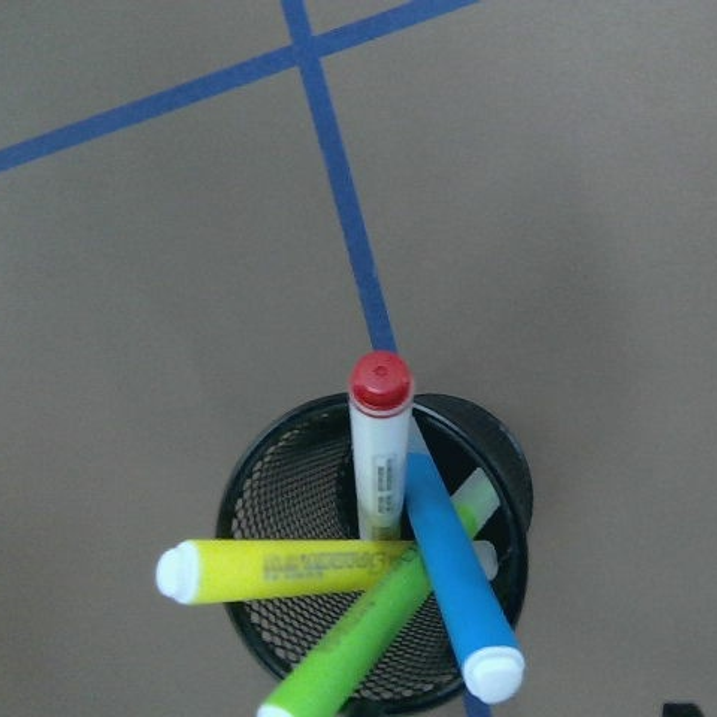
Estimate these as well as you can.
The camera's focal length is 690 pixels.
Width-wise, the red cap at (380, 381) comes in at 0.015 metres.
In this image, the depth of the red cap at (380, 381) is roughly 0.162 metres.
